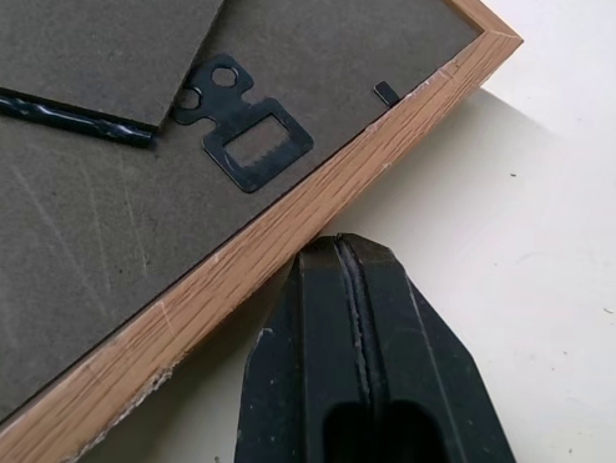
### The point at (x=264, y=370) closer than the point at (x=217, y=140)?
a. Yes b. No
a

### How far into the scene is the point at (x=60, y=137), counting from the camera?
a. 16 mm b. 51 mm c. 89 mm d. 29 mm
c

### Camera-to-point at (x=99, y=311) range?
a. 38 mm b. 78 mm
b

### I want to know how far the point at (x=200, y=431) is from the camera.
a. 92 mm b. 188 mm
a

